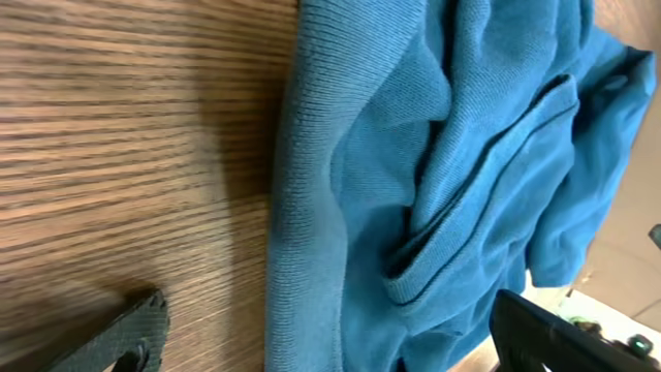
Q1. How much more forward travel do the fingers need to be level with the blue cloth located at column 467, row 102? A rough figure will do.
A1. 5 centimetres

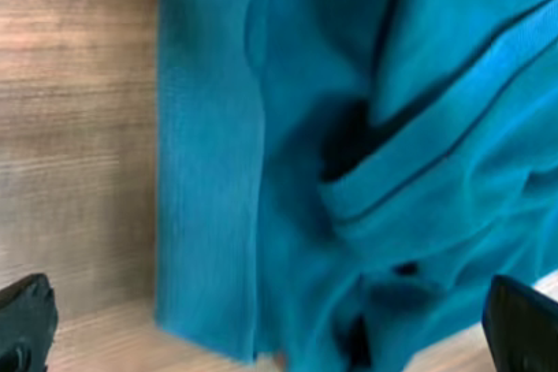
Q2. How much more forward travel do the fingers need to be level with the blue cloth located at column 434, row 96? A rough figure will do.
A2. 7 centimetres

